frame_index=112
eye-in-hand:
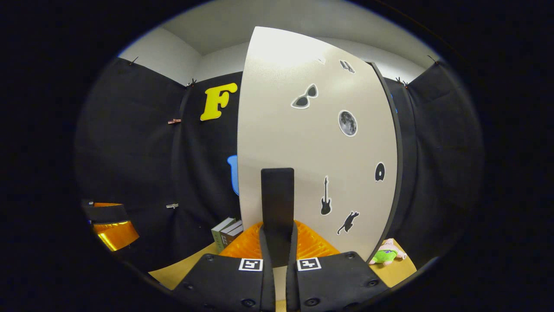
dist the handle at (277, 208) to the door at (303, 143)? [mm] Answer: 90
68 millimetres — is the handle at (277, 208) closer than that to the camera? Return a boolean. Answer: False
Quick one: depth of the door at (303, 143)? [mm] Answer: 164
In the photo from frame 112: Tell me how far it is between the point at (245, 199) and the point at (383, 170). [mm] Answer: 205
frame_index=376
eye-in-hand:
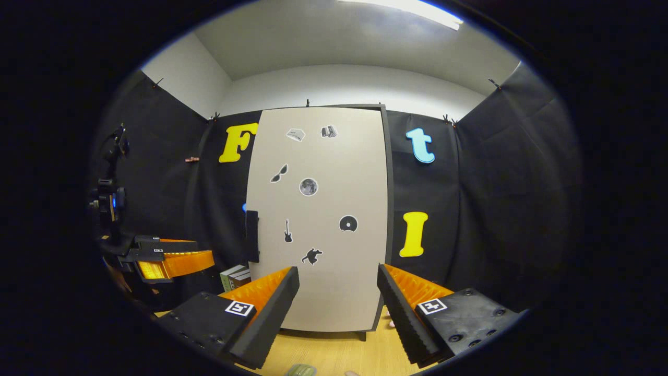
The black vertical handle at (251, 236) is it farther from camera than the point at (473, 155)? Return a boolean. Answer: False
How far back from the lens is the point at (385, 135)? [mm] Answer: 423
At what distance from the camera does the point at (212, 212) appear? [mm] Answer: 870
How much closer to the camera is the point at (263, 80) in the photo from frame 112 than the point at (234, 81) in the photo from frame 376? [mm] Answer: 1099
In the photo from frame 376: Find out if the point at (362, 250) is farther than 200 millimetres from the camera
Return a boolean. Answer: True
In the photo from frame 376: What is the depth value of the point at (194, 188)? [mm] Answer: 871
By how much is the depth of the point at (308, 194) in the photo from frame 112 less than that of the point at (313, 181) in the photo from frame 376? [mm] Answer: 241
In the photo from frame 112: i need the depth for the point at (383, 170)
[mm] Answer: 170
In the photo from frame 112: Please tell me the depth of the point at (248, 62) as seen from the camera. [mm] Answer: 161
